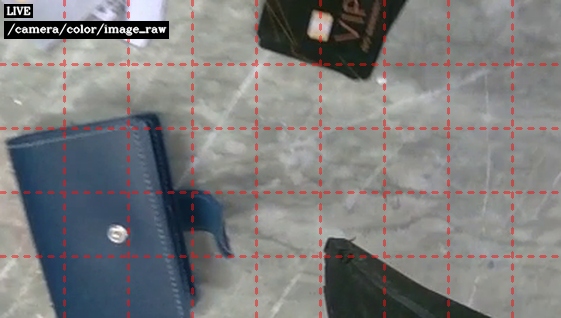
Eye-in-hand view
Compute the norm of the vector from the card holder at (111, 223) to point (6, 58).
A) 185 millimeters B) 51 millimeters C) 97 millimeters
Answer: C)
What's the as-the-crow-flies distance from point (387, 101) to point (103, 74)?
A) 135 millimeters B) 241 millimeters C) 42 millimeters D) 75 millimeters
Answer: A)
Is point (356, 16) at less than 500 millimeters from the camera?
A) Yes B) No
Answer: A)
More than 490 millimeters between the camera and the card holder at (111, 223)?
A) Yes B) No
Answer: B)
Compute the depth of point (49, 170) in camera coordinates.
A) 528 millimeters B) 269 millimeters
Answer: B)
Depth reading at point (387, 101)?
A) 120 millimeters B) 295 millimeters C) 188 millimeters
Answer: B)
